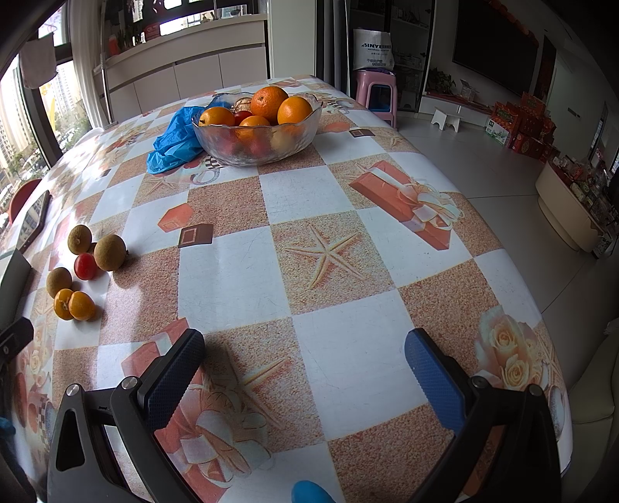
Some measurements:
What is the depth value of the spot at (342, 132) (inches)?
around 9.3 in
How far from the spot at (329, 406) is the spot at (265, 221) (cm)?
around 12.1 cm
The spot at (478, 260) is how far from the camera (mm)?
around 133 mm
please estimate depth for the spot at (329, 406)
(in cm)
around 9.4 cm
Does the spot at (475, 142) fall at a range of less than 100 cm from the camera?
no
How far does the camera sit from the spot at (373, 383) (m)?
around 0.099 m
